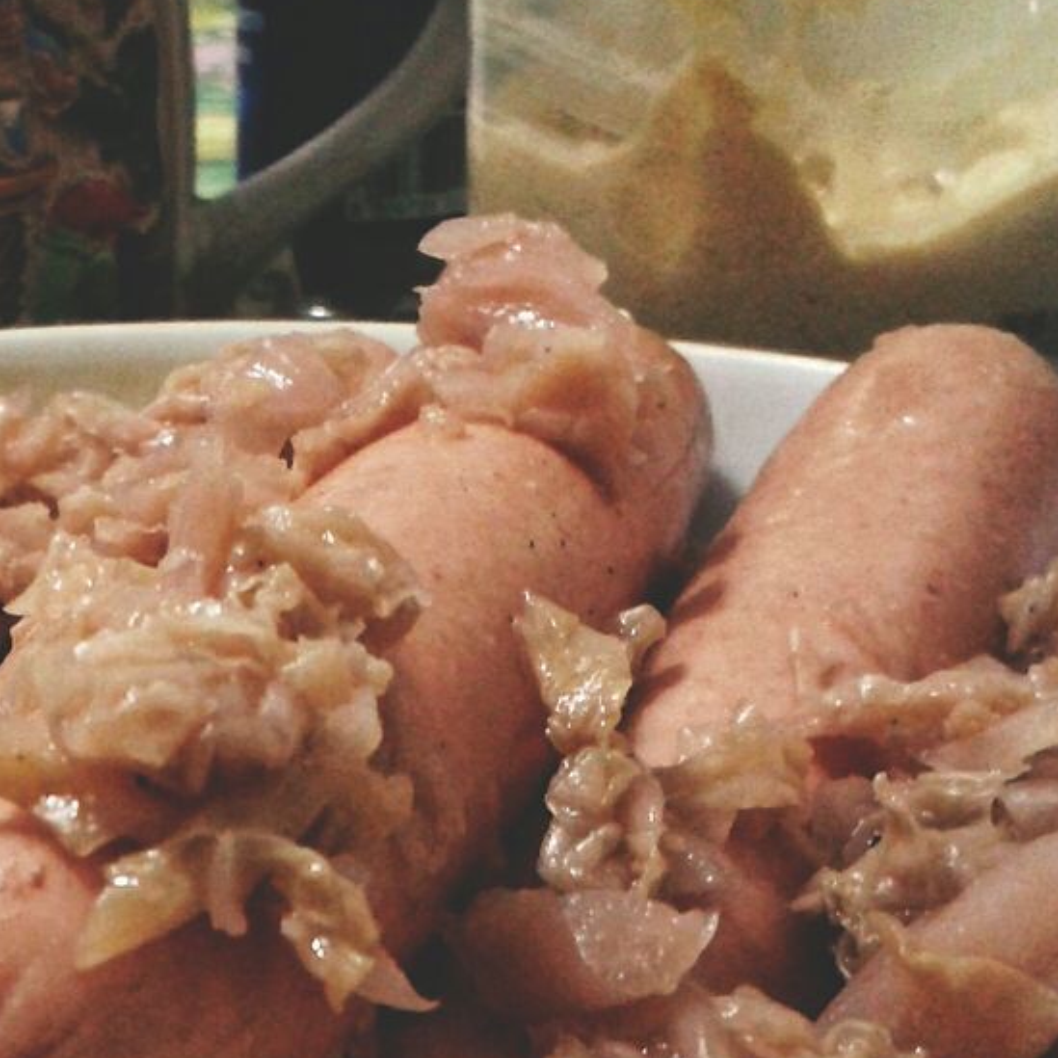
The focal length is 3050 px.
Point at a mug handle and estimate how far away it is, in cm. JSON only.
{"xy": [330, 157], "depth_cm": 35.2}
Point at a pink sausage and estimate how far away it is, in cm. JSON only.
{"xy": [185, 1016], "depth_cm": 20.7}
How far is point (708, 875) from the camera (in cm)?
23.3
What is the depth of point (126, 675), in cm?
20.7
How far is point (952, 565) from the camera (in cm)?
25.7
